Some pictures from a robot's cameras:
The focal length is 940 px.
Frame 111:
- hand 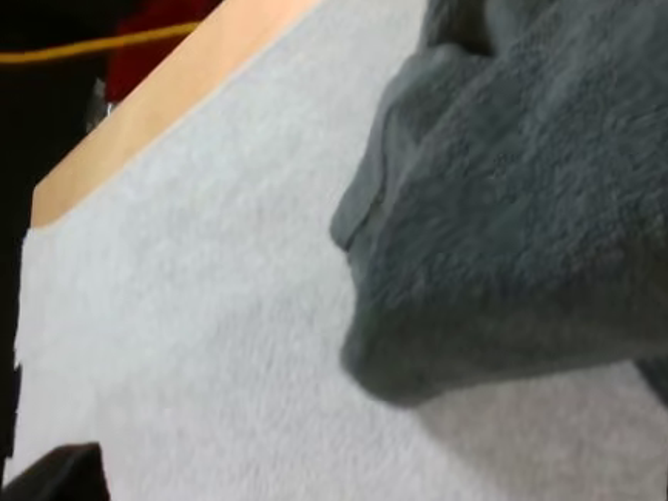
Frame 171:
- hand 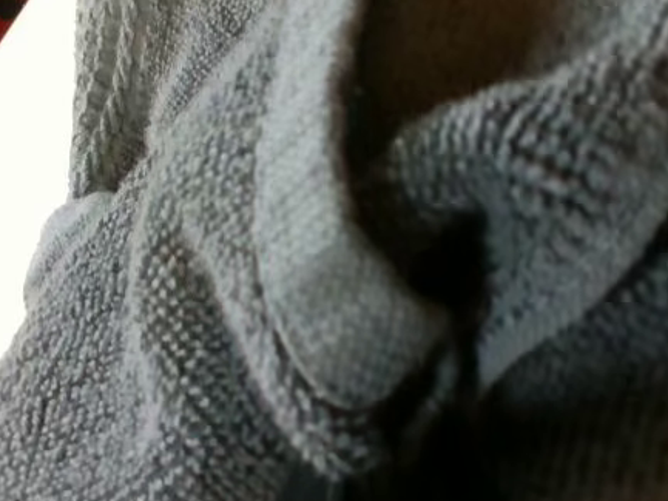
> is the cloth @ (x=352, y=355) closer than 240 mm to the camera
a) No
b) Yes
b
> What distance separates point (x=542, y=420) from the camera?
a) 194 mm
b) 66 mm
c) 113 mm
c
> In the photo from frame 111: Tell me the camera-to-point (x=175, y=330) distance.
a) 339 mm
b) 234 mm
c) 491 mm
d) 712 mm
c
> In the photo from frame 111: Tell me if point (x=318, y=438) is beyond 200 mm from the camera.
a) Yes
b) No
a
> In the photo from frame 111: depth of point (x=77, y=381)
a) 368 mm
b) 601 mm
b
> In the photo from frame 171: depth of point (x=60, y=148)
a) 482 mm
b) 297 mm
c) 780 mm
b
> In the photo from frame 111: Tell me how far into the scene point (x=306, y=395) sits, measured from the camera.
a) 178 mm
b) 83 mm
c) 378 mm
c
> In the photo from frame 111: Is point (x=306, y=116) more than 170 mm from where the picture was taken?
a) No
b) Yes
b
